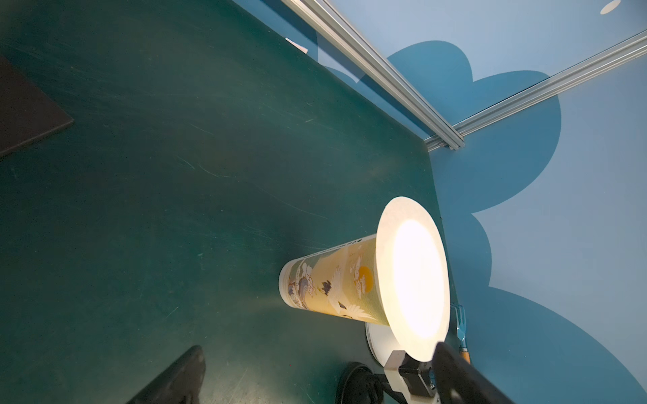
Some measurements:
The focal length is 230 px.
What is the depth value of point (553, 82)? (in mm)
about 525 millimetres
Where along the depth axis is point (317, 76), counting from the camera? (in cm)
about 41.3 centimetres
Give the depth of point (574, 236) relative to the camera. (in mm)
about 506 millimetres
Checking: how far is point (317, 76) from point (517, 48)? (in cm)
about 41.5 centimetres
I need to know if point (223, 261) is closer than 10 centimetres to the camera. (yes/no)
no
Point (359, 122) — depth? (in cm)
about 47.7 centimetres
